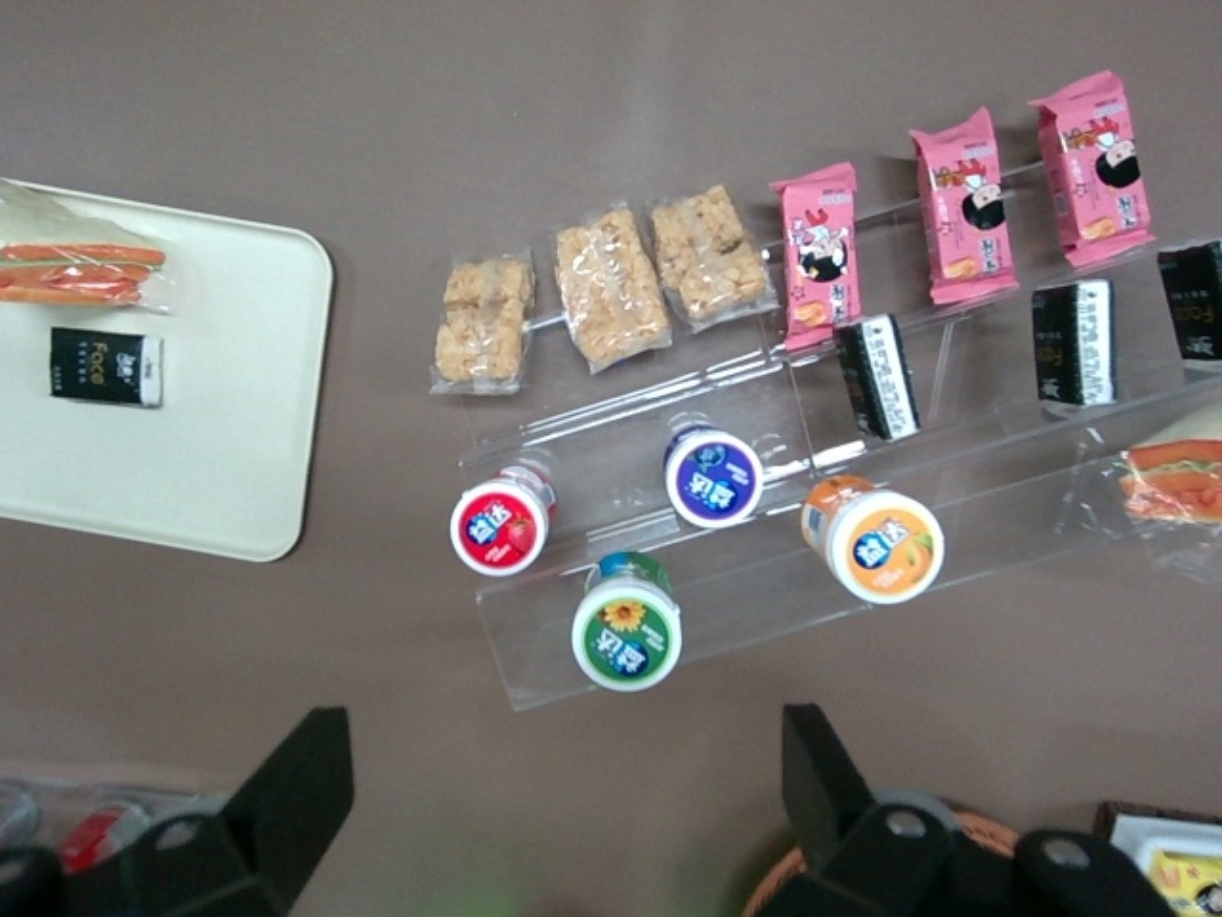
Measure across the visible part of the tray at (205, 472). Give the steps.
Real size ≈ 26.8 cm
Edge pixels: (129, 538), (185, 212)
Size in the image = sqrt((185 - 129)^2 + (538 - 212)^2) = 331 px
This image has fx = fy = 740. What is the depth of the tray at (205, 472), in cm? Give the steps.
Distance = focal length * real size / size in the image = 740 * 26.8 / 331 = 59.9 cm
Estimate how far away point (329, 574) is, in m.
0.605
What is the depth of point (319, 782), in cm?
12.5
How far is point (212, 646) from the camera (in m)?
0.613
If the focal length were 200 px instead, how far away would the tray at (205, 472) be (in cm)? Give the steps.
Distance = focal length * real size / size in the image = 200 * 26.8 / 331 = 16.2 cm
